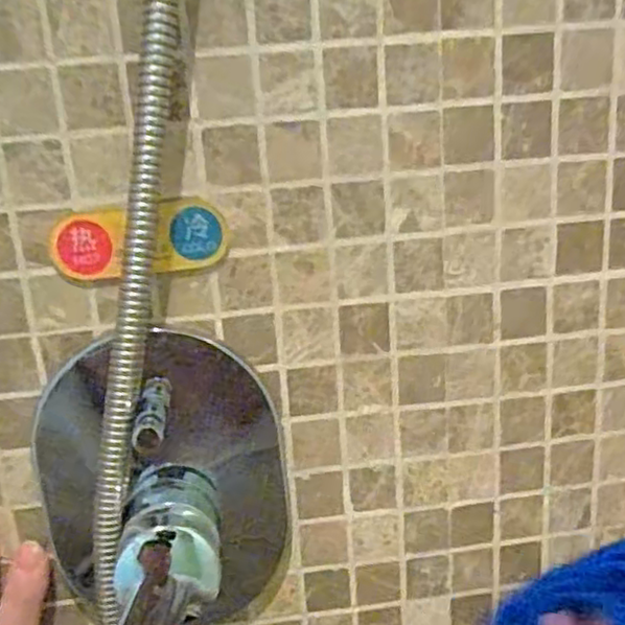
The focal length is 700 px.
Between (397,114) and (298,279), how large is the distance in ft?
0.280

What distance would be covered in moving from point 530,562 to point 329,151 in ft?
0.790

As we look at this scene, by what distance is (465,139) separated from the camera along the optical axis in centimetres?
33.9

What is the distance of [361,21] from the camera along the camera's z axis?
325 millimetres

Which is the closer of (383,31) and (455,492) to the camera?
(383,31)

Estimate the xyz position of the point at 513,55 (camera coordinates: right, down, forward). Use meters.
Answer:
(0.090, -0.112, 0.338)

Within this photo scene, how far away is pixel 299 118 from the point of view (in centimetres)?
32.8

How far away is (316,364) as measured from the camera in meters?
0.342

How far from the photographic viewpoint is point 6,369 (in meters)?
0.323

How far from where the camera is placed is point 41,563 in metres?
0.329

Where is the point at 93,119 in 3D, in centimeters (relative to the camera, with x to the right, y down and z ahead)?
(-9.5, -8.1, 31.7)

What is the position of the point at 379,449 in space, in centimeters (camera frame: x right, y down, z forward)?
(3.4, 7.0, 35.2)

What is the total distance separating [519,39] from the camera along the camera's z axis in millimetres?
337

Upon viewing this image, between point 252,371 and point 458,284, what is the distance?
0.355 ft

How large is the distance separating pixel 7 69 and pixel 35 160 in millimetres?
36

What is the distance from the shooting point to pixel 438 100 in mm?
336

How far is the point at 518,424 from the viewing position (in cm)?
36.0

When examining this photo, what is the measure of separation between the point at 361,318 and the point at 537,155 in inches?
4.37

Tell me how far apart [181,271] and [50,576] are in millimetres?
165
